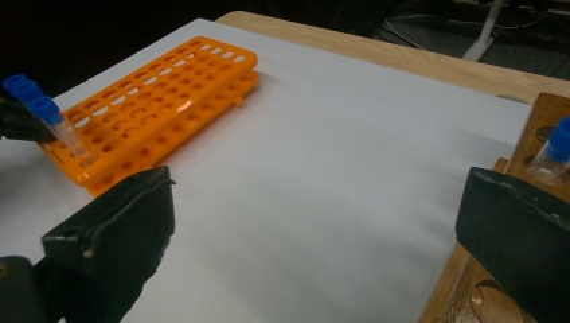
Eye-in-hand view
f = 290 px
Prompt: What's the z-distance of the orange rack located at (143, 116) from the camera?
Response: 30.9 centimeters

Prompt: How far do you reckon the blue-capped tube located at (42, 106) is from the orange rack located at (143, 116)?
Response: 9.4 centimeters

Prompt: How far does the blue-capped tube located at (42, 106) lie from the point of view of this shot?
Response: 22.2 centimeters

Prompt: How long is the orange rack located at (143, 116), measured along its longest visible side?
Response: 24.0 centimeters

